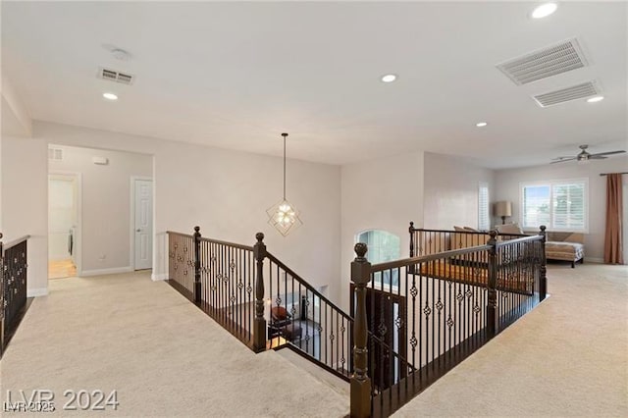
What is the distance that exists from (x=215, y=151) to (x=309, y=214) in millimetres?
2867

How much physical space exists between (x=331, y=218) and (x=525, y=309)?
5096 mm

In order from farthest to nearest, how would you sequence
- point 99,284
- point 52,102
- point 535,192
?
1. point 535,192
2. point 99,284
3. point 52,102

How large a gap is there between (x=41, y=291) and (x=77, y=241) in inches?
73.5

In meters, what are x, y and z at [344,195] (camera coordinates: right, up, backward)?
(0.88, 0.38, -8.62)

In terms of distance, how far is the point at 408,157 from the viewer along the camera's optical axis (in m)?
7.00

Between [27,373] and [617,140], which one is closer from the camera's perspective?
[27,373]

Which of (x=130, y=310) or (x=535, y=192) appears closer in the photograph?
(x=130, y=310)

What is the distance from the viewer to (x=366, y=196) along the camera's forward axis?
7977 mm

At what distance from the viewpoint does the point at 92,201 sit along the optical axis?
638 cm

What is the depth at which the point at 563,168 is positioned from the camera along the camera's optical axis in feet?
27.5

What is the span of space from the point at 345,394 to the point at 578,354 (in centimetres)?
233

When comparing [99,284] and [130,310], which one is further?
[99,284]

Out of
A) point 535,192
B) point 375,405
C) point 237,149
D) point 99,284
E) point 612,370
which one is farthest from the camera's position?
point 535,192

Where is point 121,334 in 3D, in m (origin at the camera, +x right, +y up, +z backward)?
(-2.06, -1.34, -3.23)

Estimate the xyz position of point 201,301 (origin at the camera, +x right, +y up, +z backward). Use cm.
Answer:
(-162, -134, -438)

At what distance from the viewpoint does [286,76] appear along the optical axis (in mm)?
3064

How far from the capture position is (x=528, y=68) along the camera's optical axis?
2.89 metres

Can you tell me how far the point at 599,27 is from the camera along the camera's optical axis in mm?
2285

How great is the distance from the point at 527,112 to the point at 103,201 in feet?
25.9

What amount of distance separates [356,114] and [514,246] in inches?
110

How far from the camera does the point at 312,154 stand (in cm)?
712

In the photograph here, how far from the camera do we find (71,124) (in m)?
4.75
